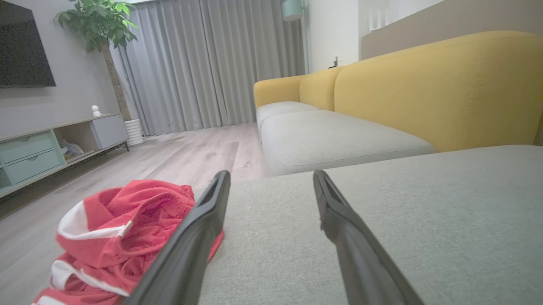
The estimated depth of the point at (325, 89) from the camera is 1807 millimeters.
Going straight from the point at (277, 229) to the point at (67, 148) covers 2653 millimeters.
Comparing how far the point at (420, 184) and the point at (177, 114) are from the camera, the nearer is the point at (420, 184).
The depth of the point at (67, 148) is 1977 millimeters.
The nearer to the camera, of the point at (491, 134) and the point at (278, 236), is the point at (278, 236).
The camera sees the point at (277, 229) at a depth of 300 millimeters.
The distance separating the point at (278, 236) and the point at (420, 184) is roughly 270 millimeters.
